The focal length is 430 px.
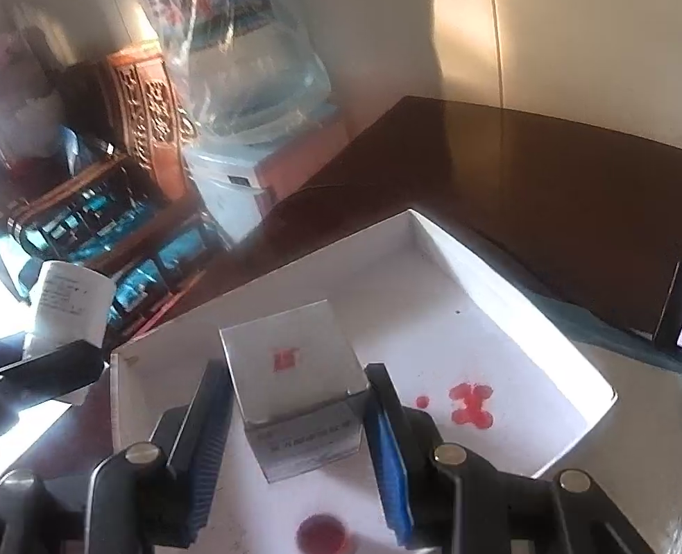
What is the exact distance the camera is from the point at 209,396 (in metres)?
0.099

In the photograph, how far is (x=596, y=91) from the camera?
0.516m

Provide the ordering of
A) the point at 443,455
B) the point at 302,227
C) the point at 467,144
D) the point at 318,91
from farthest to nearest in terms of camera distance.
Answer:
the point at 318,91 → the point at 467,144 → the point at 302,227 → the point at 443,455

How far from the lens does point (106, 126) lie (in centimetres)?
137.0

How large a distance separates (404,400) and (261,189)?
0.530 m

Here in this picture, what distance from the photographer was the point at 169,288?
1.025m

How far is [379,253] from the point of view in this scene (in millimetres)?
401

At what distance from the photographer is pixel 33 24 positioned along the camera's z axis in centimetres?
145.6

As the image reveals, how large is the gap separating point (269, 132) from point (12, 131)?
180.1 cm

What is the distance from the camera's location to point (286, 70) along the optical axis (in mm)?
685

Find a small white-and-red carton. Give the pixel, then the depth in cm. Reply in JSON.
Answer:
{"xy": [294, 375], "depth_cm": 10.3}

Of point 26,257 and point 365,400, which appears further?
point 26,257

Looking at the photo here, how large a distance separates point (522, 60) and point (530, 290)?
0.426m

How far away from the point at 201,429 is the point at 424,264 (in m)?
0.327

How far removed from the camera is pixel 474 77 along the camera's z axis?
636mm

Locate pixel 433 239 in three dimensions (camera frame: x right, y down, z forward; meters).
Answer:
(0.084, -0.033, 0.378)

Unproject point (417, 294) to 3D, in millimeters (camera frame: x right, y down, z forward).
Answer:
(67, 15, 371)

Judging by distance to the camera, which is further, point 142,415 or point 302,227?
point 302,227
